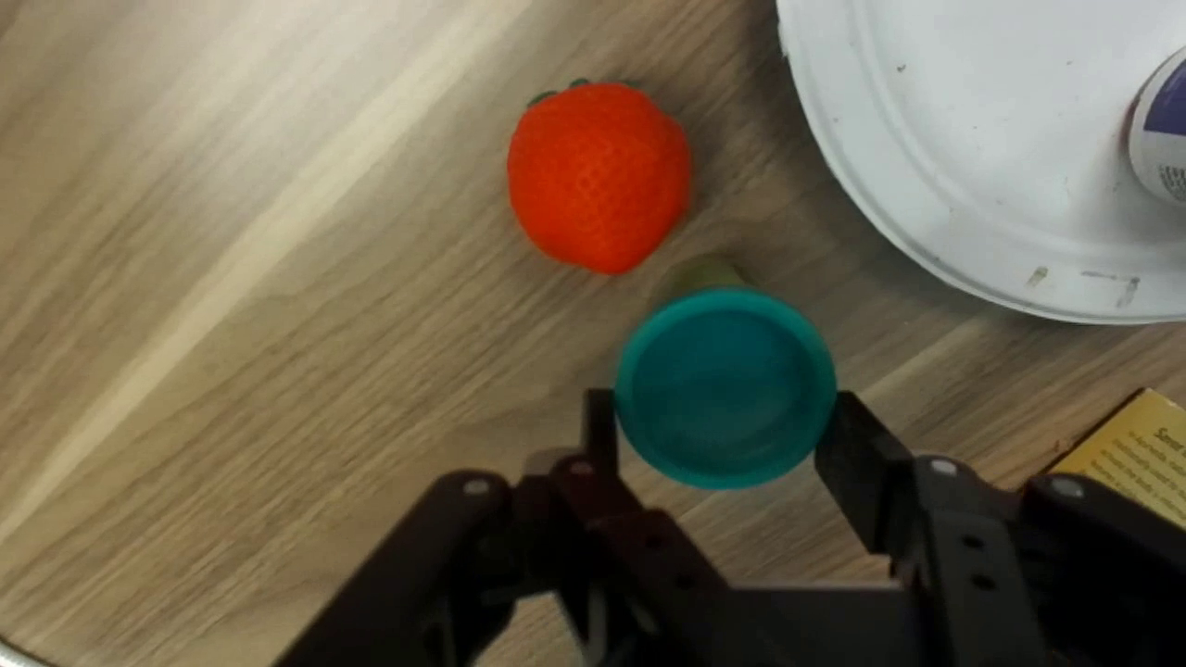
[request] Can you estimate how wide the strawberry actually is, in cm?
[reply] Probably around 4.4 cm.
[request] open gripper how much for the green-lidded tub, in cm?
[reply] 5.2 cm, roughly.
